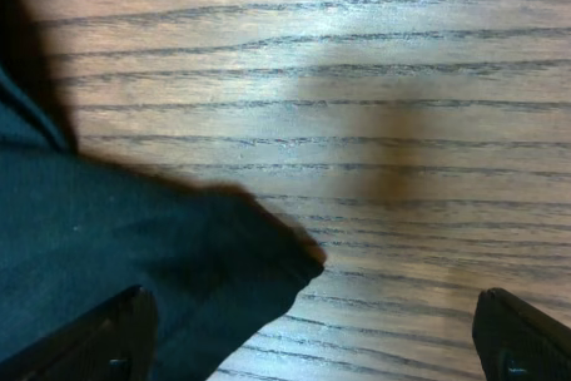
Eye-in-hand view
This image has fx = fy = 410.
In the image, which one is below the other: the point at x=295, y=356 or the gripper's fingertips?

The point at x=295, y=356 appears below the gripper's fingertips in the image.

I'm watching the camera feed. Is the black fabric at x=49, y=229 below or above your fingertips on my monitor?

The black fabric at x=49, y=229 appears above the fingertips in the camera image.

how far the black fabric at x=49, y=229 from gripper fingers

Around 85 millimeters to the black fabric.

